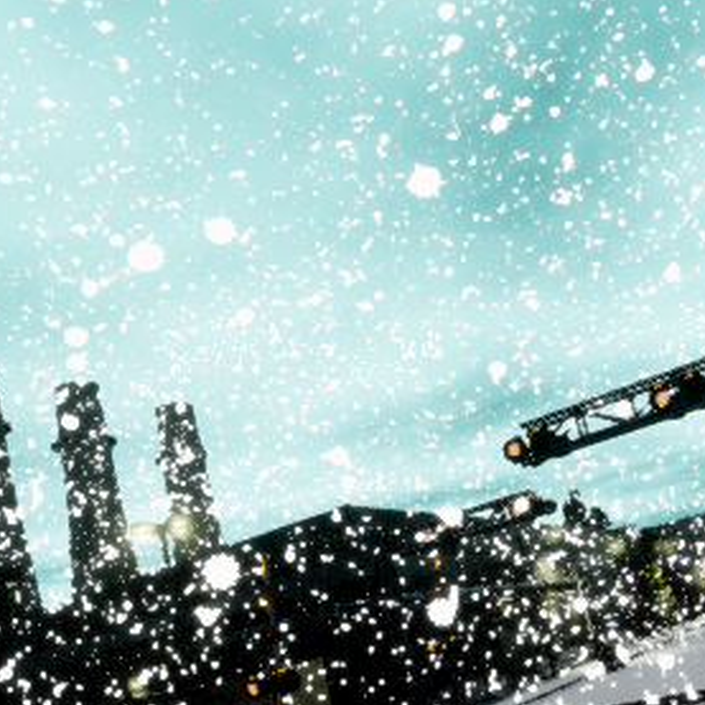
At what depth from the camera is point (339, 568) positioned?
3764 cm

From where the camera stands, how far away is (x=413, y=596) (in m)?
37.6

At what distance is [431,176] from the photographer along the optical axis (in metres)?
3.37

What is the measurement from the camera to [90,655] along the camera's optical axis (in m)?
45.5

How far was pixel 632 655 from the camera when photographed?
55267 mm

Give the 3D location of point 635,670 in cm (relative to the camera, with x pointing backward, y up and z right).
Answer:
(-4464, -1875, 1660)

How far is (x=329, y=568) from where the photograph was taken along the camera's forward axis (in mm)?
37956

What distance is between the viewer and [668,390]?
20.4 m

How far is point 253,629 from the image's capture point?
38.0 m

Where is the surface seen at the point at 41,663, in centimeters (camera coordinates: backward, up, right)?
(-4756, -1916, -1899)

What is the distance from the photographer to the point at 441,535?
1302 inches

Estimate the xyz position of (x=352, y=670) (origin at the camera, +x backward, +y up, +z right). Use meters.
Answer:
(-33.06, -13.78, 0.00)
